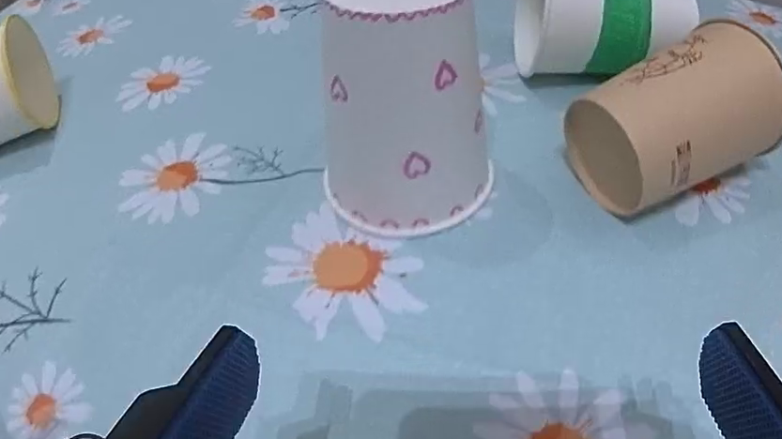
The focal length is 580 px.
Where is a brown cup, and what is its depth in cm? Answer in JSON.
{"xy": [705, 105], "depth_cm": 21.3}
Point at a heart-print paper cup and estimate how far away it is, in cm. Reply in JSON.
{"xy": [403, 88], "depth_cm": 19.3}
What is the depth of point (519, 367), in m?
0.183
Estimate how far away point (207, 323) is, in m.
0.190
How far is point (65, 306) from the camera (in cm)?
18.9
